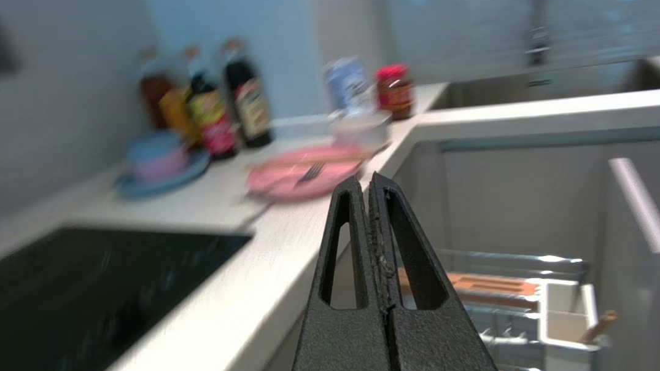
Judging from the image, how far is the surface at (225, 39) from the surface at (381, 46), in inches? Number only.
19.5

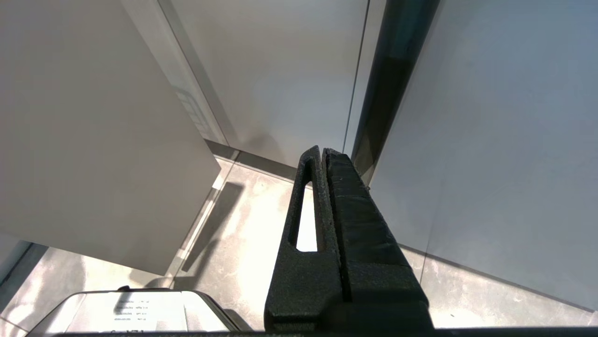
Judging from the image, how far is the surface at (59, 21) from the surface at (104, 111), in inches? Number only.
4.7

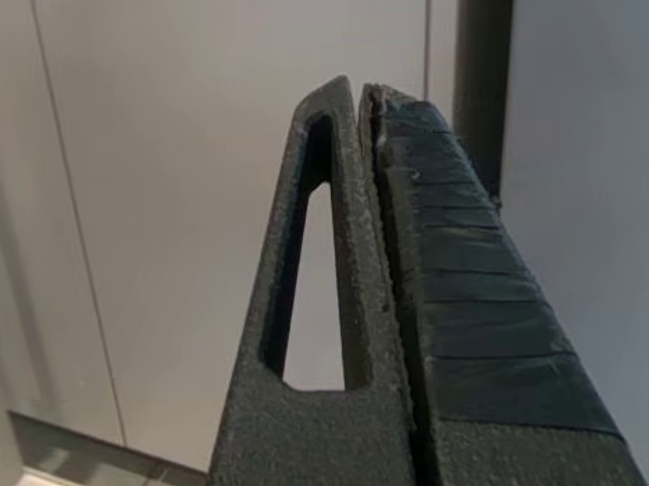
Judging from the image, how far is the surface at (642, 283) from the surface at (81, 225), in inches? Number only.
19.3

